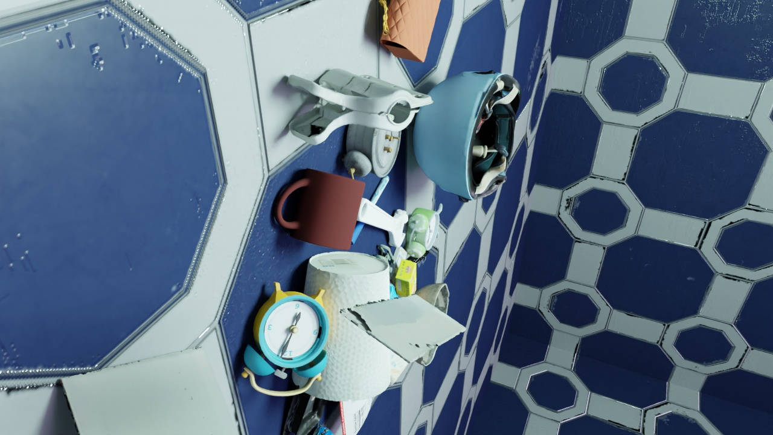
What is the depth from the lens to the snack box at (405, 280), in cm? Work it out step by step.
Edges: (405, 259), (405, 296)
Real size across the view ≈ 7.2 cm
Apparent size = 296 - 259 = 37 px
Focal length ≈ 550 px
Depth = focal length × real size / apparent size = 550 × 7.2 / 37 = 107.0 cm
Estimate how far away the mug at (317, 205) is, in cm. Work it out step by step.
Edges: (276, 201), (356, 220)
Real size across the view ≈ 9.6 cm
Apparent size = √((356 - 276)² + (220 - 201)²) = 82 px
Depth = focal length × real size / apparent size = 550 × 9.6 / 82 = 64.4 cm
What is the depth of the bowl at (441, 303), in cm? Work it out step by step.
Edges: (425, 285), (428, 364)
Real size across the view ≈ 16.8 cm
Apparent size = √((428 - 425)² + (364 - 285)²) = 79 px
Depth = focal length × real size / apparent size = 550 × 16.8 / 79 = 117.0 cm
